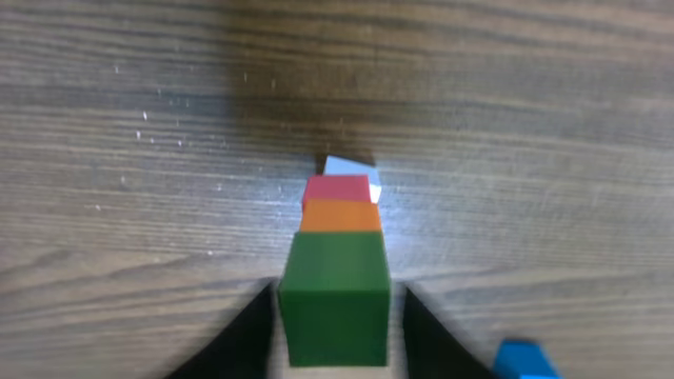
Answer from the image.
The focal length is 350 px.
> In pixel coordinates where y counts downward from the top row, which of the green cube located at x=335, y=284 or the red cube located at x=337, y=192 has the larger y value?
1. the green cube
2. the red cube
1
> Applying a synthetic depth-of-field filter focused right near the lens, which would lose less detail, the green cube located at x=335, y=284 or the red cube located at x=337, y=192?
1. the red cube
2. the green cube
2
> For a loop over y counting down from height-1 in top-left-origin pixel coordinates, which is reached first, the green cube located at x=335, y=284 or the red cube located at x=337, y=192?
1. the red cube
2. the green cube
2
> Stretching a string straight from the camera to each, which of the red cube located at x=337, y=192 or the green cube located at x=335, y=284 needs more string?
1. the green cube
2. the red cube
2
